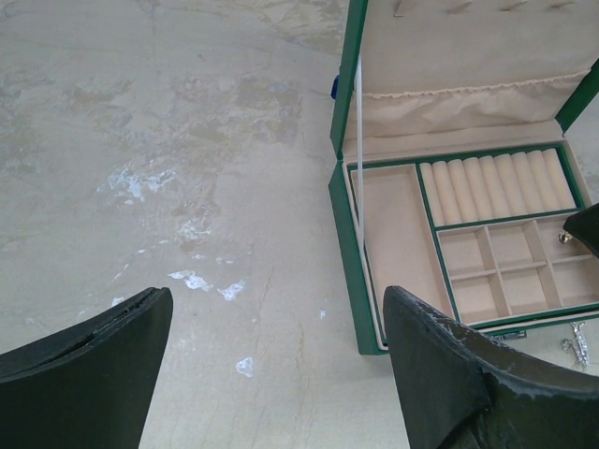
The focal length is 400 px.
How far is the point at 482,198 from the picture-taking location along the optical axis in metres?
0.365

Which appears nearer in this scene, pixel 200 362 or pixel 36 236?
pixel 200 362

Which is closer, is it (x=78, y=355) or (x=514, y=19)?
(x=78, y=355)

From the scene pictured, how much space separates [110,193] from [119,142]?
57mm

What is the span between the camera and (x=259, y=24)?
18.77 inches

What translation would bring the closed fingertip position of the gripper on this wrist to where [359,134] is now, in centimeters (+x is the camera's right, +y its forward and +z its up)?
(5.3, 15.0, 9.3)

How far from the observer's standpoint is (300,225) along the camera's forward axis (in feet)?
1.324

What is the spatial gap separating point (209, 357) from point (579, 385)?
0.337m

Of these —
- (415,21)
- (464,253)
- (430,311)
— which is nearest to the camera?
(430,311)

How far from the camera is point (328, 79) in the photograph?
0.459m

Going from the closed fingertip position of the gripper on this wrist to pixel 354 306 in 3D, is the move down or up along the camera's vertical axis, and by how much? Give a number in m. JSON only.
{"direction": "down", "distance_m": 0.049}

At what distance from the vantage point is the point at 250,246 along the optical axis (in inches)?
15.48

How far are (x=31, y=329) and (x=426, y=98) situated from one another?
0.401 meters

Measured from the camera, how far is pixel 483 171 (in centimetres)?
37.6

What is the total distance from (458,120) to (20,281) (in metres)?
0.430

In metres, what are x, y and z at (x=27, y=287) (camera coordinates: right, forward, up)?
(-0.251, 0.366, -0.058)

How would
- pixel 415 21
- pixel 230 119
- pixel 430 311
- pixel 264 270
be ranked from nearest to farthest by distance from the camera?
pixel 430 311 < pixel 415 21 < pixel 264 270 < pixel 230 119

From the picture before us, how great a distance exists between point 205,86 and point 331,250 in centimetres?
22.9

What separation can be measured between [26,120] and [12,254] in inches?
5.73

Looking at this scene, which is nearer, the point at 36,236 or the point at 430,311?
the point at 430,311

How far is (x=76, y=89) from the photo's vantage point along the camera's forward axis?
1.417 feet

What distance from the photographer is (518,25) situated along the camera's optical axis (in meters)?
0.297

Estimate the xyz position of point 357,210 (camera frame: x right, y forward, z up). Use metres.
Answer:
(0.050, 0.348, 0.012)

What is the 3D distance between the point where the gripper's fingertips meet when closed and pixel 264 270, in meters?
0.241

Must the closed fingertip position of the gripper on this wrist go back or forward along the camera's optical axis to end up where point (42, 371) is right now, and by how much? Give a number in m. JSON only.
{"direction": "back", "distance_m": 0.076}

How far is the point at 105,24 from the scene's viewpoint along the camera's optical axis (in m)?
0.461

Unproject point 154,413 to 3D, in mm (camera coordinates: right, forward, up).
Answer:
(-125, 343, -164)
